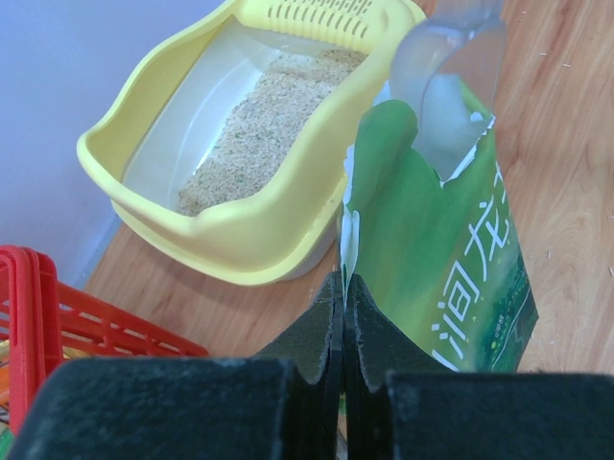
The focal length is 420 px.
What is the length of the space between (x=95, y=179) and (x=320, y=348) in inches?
15.44

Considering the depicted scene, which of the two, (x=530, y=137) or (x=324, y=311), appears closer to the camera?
(x=324, y=311)

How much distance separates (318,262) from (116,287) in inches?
11.29

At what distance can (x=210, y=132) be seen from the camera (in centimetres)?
57.2

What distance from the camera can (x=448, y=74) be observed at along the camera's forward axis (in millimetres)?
186

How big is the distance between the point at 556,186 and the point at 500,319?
0.747ft

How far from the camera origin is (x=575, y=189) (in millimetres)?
384

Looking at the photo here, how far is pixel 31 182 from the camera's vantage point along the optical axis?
526 mm

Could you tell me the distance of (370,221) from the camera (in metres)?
0.152

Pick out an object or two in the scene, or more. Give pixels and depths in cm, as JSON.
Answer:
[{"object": "bag", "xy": [442, 241], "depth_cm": 19.1}]

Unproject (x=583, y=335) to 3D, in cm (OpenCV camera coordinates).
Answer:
(24.2, 9.3, 33.7)

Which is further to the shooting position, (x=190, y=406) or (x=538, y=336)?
(x=538, y=336)

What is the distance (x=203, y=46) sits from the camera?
1.682 feet

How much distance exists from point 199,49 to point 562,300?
48.2cm

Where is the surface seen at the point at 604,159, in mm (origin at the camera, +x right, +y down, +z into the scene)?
(296, -70, 383)

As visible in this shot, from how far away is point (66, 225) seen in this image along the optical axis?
577 millimetres

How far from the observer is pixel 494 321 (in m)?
0.229

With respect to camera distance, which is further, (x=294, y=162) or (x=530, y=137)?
(x=530, y=137)
